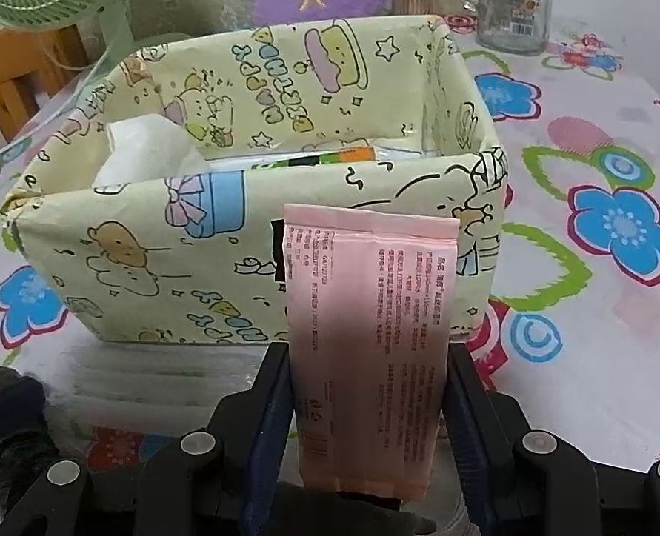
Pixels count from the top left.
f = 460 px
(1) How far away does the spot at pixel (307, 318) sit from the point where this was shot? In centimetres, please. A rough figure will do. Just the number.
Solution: 11
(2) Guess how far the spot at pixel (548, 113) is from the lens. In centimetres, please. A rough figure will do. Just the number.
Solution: 32
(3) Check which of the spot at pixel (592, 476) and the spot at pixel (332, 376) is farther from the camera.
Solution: spot at pixel (332, 376)
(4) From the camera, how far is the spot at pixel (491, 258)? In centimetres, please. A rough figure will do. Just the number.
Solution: 16
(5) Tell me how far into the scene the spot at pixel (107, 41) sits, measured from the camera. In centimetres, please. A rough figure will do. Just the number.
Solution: 44
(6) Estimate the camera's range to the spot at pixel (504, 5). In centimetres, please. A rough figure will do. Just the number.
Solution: 37
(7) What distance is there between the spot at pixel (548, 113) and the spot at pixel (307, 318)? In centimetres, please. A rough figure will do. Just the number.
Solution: 31
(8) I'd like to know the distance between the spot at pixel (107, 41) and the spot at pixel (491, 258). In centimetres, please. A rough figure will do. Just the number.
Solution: 50
